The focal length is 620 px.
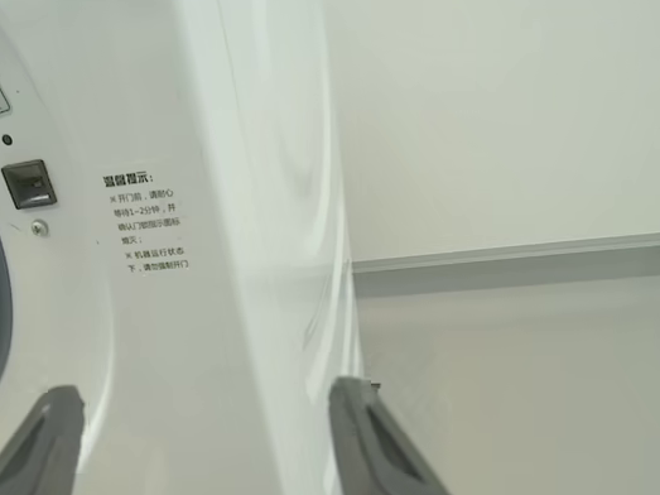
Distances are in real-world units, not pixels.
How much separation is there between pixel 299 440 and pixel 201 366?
0.110 m

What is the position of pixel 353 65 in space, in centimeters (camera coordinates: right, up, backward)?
(2.8, 22.5, -81.6)

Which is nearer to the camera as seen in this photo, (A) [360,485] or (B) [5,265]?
(A) [360,485]

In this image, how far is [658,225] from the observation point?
3.058 ft

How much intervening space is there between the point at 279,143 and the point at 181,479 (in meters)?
0.206

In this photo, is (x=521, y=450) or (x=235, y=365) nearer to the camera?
(x=235, y=365)

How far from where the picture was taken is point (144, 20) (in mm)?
231

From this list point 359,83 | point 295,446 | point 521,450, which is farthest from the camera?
point 359,83

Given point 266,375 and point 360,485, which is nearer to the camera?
point 360,485

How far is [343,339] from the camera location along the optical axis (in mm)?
633

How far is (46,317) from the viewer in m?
0.318

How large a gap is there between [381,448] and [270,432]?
0.242 m

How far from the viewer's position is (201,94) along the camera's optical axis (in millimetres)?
247

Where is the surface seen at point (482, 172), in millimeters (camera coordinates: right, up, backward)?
(199, 97, -886)

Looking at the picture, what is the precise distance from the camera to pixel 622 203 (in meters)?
0.916

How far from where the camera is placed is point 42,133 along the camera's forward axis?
0.885 ft

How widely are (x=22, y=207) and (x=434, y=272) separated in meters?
0.867

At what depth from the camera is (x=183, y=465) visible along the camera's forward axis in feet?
1.102

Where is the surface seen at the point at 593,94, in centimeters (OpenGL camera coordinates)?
(31.7, 18.4, -84.6)

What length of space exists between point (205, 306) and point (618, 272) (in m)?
0.889

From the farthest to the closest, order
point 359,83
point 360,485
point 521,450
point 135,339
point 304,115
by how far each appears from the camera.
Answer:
point 359,83, point 521,450, point 304,115, point 135,339, point 360,485

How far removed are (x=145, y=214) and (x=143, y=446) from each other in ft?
0.478

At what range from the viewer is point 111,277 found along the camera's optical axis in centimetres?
28.0
